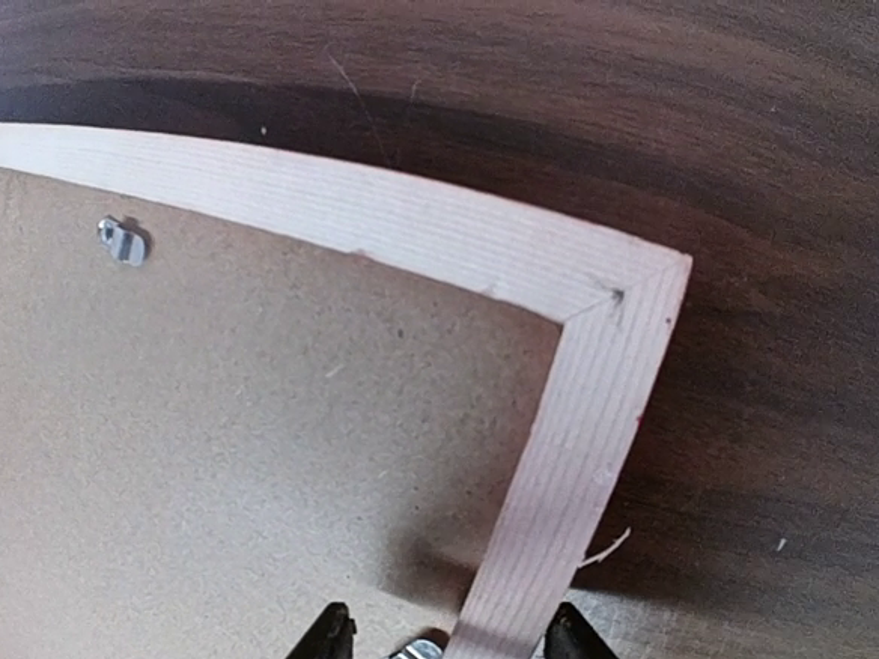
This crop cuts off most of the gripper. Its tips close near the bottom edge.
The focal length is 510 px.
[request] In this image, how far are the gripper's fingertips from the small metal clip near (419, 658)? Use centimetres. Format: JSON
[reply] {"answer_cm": 2.5}
